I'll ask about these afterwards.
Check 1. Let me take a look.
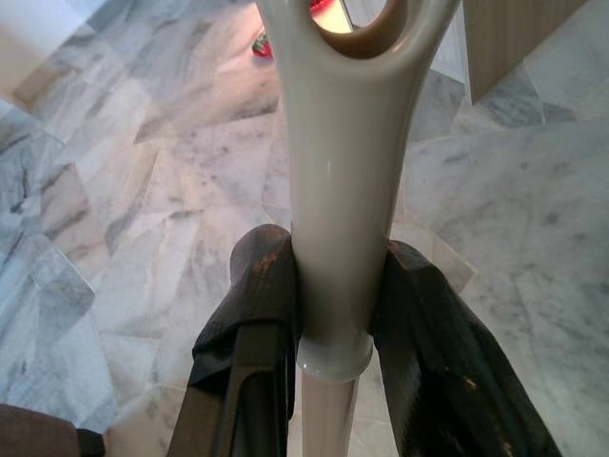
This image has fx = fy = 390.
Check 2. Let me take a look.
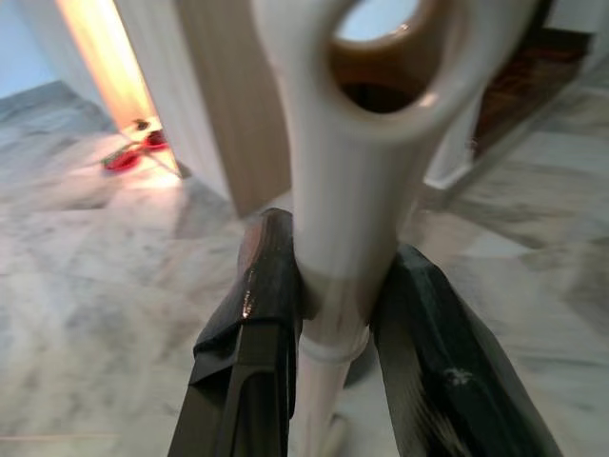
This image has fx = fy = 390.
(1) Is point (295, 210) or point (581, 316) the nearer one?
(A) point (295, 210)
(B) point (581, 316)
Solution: A
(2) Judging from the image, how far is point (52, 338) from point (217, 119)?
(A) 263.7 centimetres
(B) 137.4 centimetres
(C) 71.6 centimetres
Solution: C
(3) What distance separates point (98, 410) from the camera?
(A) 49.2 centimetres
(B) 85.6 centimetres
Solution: B
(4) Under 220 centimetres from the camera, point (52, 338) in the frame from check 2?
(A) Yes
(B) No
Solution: A
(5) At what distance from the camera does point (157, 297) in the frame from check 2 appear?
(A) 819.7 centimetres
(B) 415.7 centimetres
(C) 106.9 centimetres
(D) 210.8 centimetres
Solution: C
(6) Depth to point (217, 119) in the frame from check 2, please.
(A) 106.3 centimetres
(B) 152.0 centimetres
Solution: A
